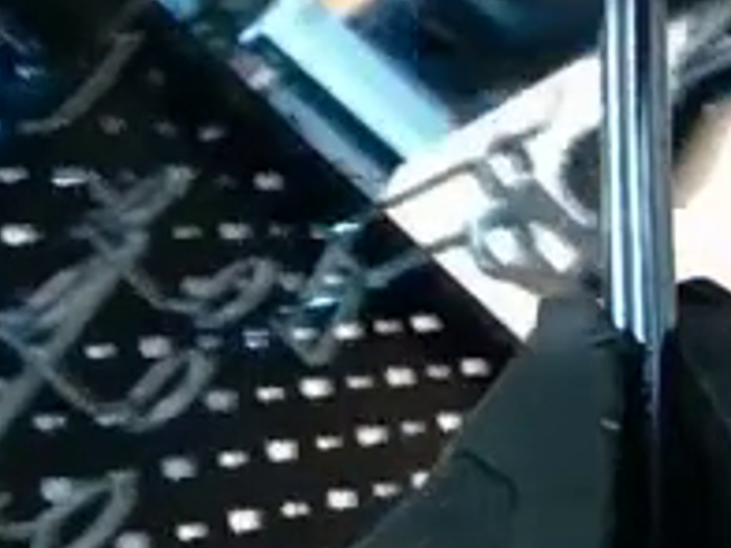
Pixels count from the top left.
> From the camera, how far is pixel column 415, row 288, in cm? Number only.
42.5
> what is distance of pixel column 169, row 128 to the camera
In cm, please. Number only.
39.2
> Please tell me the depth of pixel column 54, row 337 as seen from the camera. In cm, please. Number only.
35.1
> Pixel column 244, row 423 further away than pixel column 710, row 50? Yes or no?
no
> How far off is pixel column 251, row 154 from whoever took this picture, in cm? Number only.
39.9
